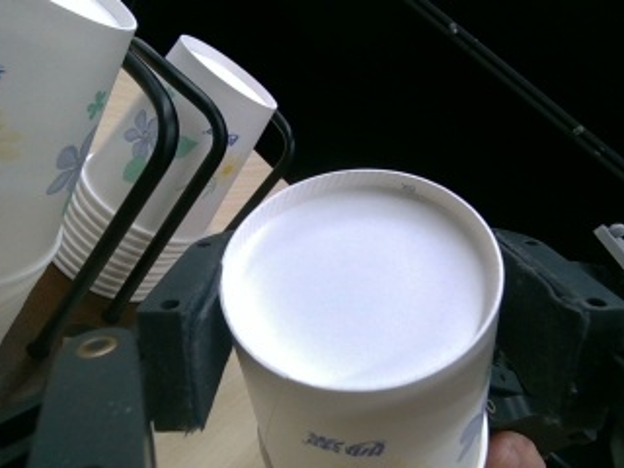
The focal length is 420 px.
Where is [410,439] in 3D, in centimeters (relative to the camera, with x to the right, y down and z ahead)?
(1.8, 3.7, 7.6)

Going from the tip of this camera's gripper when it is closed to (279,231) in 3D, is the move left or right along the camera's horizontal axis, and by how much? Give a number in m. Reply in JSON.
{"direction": "left", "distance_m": 0.019}

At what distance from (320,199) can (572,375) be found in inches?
2.37

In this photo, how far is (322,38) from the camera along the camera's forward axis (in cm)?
112.5

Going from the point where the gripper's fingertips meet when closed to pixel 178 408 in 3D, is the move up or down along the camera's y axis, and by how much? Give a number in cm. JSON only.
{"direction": "down", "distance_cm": 2.2}

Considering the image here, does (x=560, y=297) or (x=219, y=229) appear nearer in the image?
(x=560, y=297)

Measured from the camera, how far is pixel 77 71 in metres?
0.10

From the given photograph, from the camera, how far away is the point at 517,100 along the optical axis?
987mm

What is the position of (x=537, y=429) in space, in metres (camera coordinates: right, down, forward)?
(0.083, 0.072, 0.153)

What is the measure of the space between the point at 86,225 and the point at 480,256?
18.2cm

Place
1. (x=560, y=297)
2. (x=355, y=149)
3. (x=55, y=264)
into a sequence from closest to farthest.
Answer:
(x=560, y=297), (x=55, y=264), (x=355, y=149)

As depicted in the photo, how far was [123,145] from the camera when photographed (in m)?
0.19

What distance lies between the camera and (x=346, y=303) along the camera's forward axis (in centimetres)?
8.0

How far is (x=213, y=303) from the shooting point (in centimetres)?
7.8

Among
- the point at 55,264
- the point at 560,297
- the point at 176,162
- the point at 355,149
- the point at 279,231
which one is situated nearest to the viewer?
the point at 560,297

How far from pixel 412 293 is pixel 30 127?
0.10 metres

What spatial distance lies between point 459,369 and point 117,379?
2.13 inches

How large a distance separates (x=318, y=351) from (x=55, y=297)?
17.4 cm

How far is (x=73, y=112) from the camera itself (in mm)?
108

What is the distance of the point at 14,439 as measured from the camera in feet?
0.21

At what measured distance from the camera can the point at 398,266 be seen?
84 mm

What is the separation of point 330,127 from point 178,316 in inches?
44.11

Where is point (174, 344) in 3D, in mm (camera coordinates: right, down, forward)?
(-23, 18, 70)

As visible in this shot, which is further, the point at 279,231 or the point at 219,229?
the point at 219,229

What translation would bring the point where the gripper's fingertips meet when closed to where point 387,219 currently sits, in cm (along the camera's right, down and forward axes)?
(0.4, -1.1, -2.0)

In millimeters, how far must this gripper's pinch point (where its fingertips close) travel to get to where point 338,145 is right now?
1063
